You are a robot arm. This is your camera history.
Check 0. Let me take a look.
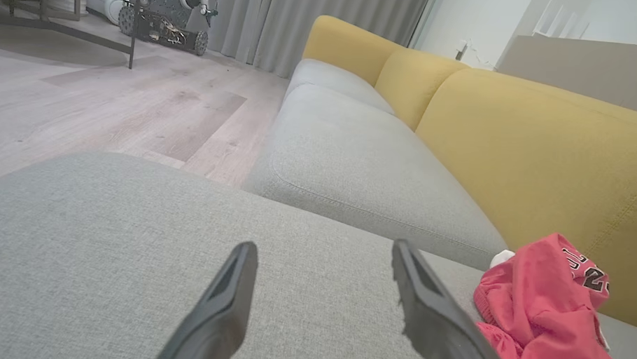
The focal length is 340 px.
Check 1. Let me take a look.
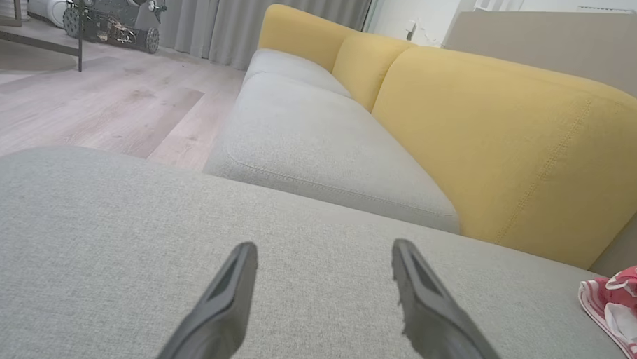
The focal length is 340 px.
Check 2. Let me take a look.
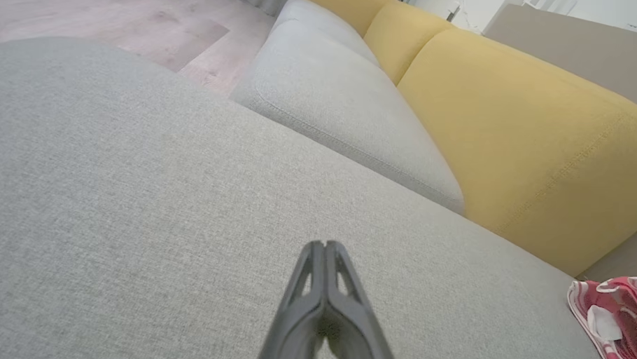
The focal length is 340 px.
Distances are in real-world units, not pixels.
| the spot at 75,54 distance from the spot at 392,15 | 2234 millimetres |
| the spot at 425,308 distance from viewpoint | 286 millimetres |
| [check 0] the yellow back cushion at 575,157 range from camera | 698 millimetres |
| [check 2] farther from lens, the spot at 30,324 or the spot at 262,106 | The spot at 262,106 |
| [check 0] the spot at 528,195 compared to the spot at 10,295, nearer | The spot at 10,295 |
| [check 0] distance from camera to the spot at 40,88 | 1365 millimetres |
